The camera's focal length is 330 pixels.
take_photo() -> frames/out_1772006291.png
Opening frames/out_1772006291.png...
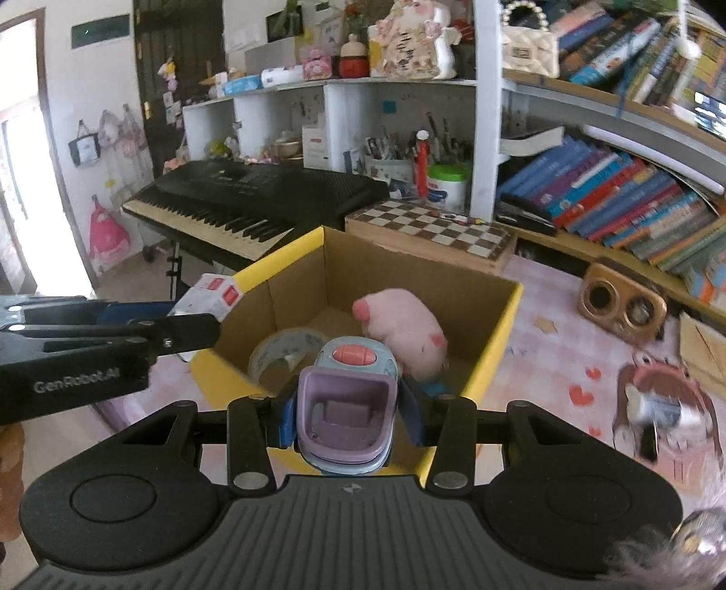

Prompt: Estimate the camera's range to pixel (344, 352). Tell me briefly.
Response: 12.4cm, roughly.

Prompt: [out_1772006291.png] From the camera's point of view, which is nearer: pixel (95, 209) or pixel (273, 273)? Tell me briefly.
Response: Going with pixel (273, 273).

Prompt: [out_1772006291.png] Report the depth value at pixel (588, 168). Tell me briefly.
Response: 47.1cm or so.

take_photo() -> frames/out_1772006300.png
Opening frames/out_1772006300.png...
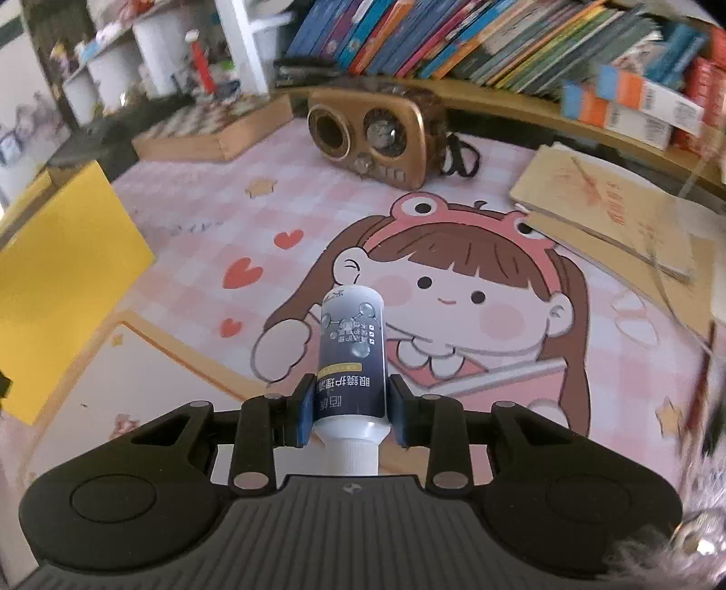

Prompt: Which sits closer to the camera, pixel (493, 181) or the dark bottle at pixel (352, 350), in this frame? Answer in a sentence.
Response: It looks like the dark bottle at pixel (352, 350) is nearer.

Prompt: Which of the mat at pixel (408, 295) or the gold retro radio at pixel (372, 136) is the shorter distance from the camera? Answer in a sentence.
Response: That would be the mat.

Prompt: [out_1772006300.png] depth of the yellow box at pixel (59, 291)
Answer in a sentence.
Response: It's roughly 20.1cm from the lens.

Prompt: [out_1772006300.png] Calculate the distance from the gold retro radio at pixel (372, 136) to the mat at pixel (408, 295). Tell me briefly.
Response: Close to 14.3cm.

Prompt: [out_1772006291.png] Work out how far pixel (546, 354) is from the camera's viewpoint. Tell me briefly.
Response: Close to 36.2cm.

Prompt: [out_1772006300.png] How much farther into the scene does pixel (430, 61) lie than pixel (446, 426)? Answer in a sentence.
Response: That's about 29.7cm.

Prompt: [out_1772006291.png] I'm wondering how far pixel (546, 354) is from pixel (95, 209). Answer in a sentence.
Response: That's roughly 259.6cm.

